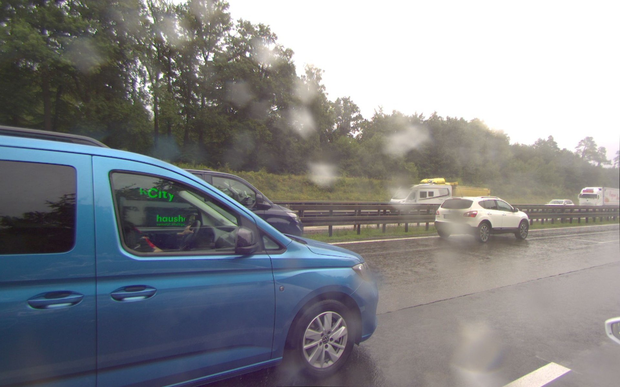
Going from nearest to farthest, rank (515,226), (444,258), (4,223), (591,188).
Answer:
1. (4,223)
2. (444,258)
3. (515,226)
4. (591,188)

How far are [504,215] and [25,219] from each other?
44.3ft

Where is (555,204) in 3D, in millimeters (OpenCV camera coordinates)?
(15908, 579, 20777)

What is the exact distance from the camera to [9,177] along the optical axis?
171 cm

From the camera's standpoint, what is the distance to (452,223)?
36.6 feet

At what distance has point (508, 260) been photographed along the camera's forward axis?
39.6 ft

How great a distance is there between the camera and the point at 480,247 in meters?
11.2

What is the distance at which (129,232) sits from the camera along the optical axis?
3194mm

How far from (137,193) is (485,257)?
1205cm

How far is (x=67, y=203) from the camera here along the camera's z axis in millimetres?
1997

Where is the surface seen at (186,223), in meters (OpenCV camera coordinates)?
(-0.85, 0.18, 2.15)

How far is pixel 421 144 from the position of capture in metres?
69.7

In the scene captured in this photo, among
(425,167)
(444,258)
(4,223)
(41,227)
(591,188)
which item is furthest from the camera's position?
(425,167)

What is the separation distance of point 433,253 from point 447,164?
6971 centimetres

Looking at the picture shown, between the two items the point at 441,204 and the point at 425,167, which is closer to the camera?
the point at 441,204

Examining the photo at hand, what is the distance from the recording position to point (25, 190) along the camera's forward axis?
5.86 feet

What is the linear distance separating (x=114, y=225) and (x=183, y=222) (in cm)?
62

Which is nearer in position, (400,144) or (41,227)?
(41,227)

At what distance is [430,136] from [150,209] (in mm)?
78947

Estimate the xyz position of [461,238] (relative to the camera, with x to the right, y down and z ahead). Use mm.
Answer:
(5170, 1422, 11033)

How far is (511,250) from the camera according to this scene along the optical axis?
12183 millimetres

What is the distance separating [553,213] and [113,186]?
24.7 m

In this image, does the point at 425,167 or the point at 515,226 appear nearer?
the point at 515,226
